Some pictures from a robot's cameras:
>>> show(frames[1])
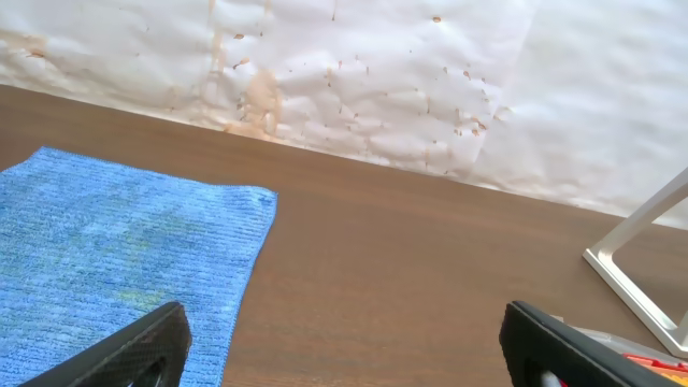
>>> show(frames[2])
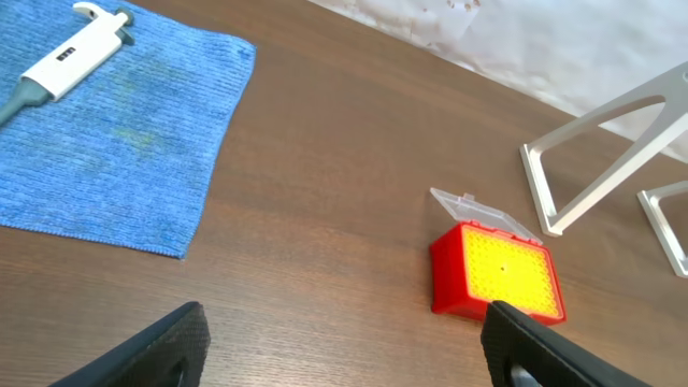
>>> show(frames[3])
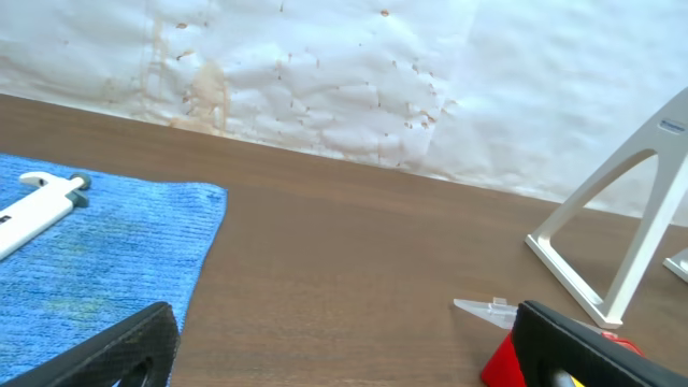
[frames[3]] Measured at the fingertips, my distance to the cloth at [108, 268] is eleven inches.
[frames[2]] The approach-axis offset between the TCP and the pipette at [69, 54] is eleven inches.
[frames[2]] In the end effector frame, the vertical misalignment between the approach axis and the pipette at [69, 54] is two inches up.
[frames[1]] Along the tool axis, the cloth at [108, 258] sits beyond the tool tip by seven inches.
